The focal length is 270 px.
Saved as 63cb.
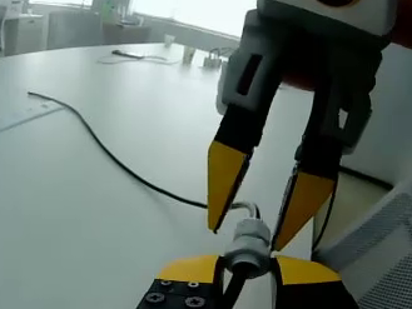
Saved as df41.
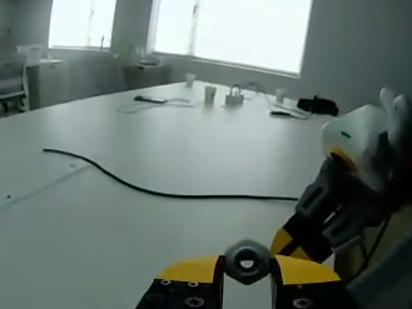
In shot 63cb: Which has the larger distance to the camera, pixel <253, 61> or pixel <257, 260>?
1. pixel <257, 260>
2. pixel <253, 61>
2.
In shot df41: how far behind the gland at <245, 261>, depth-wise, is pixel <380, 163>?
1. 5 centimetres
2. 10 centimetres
1.
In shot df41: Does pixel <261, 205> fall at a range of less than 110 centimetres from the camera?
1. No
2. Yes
2.
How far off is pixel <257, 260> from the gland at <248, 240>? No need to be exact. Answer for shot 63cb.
1 centimetre.
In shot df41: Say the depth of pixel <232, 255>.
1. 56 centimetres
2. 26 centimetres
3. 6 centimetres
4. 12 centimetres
4.
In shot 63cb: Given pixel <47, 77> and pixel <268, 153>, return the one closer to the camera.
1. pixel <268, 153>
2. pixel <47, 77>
1.
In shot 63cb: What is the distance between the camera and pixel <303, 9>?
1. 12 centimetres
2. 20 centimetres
1.
